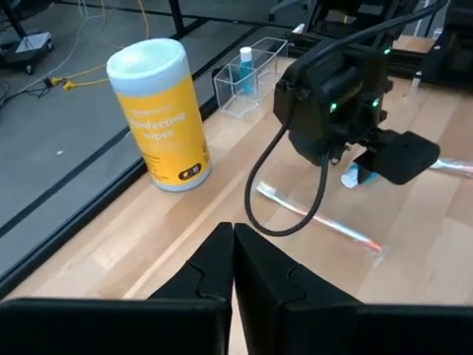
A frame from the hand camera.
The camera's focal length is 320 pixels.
Which border of the image, right or left, is nearer to the yellow canister?
left
Were the two exactly the same model, which would appear tinier in this gripper's view, the small blue bottle at x=244, y=50 or the yellow canister?
the small blue bottle
If this photo were printed as a transparency, would the yellow canister appear on the right or left when viewed face-down?
right
Would the camera flash's light be stronger by the time it reached the yellow canister than at the small blue bottle at x=244, y=50?
yes
